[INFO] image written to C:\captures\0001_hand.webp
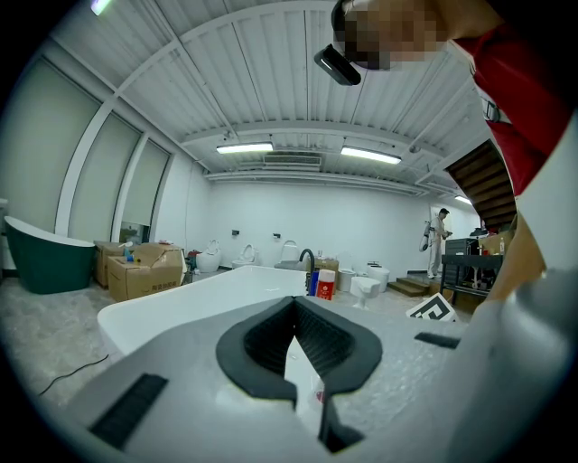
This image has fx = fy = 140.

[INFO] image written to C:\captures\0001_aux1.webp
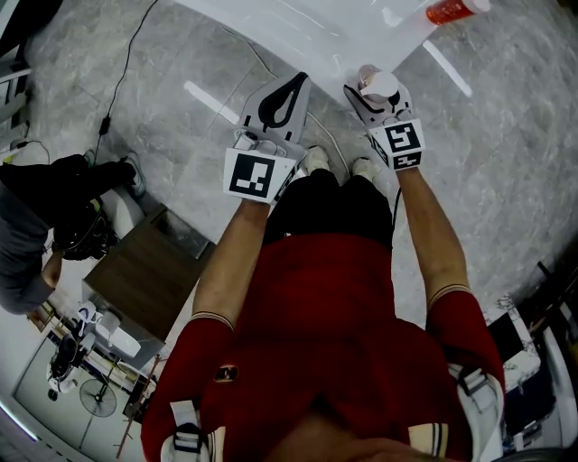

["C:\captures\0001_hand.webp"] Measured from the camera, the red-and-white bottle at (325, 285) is 0.5 m away.
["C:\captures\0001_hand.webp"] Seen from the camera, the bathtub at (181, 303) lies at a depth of 0.5 m.
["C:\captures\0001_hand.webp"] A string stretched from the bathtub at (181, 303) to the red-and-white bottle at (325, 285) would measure 0.7 m.
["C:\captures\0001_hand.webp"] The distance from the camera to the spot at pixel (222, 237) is 3.7 m.
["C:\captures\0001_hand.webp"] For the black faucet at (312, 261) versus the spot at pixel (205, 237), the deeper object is the spot at pixel (205, 237).
